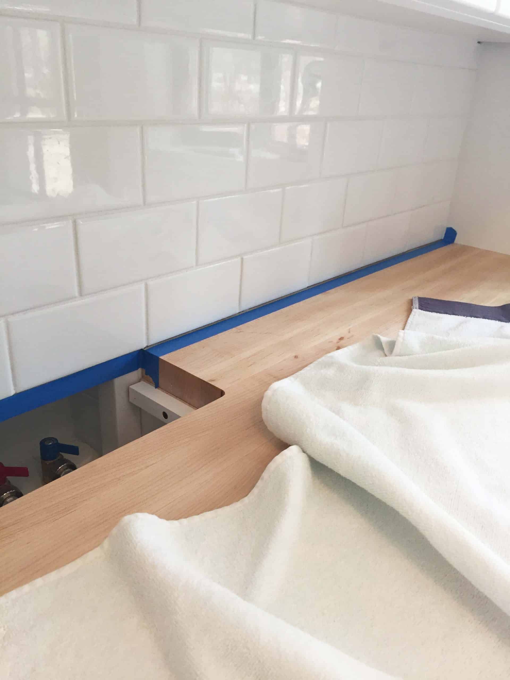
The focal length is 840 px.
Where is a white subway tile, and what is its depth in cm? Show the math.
Location: (75, 335)
Endpoints: (13, 360), (142, 309)
Apparent size = √((142 - 13)² + (360 - 309)²) = 139 px
Physical size ≈ 13.7 cm
Depth = focal length × physical size / apparent size = 840 × 13.7 / 139 = 82.8 cm
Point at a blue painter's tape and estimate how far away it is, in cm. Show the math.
Location: (280, 305)
Endpoints: (141, 360), (454, 234)
Apparent size = √((454 - 141)² + (360 - 234)²) = 337 px
Physical size ≈ 41.3 cm
Depth = focal length × physical size / apparent size = 840 × 41.3 / 337 = 102.9 cm
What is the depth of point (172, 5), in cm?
80.3
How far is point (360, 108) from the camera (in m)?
1.092
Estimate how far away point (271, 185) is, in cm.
99.5
